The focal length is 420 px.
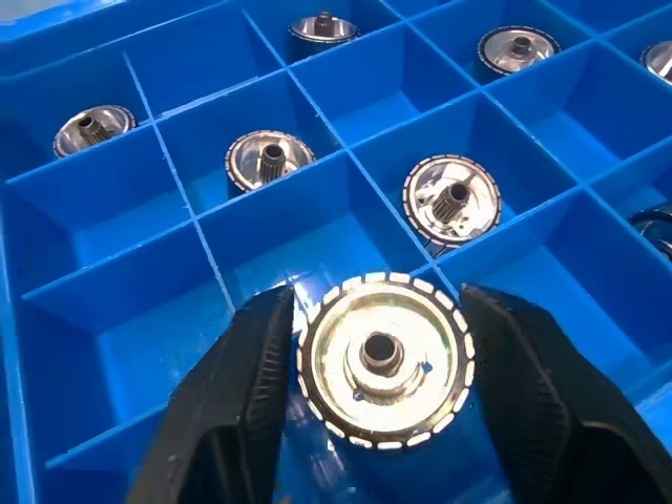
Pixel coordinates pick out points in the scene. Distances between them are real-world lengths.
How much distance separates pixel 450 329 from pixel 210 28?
166 mm

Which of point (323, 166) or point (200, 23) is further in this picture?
point (200, 23)

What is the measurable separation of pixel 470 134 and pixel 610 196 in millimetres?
55

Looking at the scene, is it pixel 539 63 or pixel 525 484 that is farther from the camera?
pixel 539 63

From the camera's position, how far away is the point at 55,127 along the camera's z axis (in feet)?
0.59

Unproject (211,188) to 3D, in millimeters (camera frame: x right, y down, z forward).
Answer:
(-50, -27, 176)

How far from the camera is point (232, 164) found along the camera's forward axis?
0.495 feet

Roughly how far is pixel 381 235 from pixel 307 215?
29 mm

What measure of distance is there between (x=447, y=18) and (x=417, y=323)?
5.79 inches

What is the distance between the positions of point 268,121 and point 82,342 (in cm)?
10.8

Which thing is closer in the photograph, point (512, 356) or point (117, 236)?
point (512, 356)

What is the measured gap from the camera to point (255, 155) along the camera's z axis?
15.4cm

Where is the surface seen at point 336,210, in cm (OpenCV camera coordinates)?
(0.3, -1.6, 16.1)

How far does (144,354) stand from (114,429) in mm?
51

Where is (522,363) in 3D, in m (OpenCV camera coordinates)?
(0.035, 0.020, 0.074)

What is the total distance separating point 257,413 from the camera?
2.66 inches

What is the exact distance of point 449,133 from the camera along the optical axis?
0.525 ft

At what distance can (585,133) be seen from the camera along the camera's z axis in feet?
0.59

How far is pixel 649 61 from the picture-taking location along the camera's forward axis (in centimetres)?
16.7

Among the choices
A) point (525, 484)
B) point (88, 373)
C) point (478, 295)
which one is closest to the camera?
point (525, 484)

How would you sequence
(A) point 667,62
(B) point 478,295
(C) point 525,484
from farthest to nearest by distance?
(A) point 667,62 > (B) point 478,295 > (C) point 525,484

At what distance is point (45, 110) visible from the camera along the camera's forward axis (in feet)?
0.57

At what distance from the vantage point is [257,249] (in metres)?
0.16
